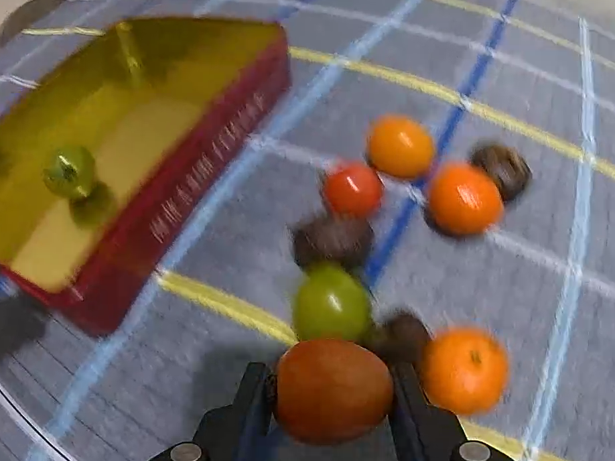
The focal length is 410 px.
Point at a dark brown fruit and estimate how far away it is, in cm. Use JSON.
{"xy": [400, 339], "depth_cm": 15.7}
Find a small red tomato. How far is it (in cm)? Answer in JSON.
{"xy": [352, 187], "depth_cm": 20.4}
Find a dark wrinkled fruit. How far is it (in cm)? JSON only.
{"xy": [497, 160], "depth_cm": 21.6}
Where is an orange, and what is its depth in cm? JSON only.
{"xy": [463, 366], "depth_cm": 15.3}
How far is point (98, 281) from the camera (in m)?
0.163
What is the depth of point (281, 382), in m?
0.105
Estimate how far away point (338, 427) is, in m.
0.098
